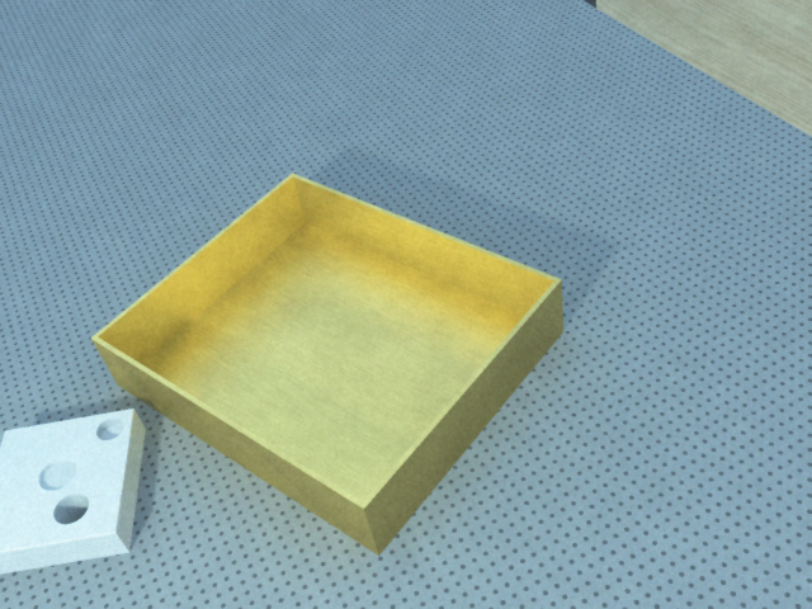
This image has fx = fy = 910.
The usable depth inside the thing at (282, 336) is 5.1 cm.
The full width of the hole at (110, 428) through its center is 2.0 cm.
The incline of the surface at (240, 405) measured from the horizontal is 0 deg.
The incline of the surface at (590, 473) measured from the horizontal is 0 deg.
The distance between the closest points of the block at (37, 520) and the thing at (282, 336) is 1.6 cm.
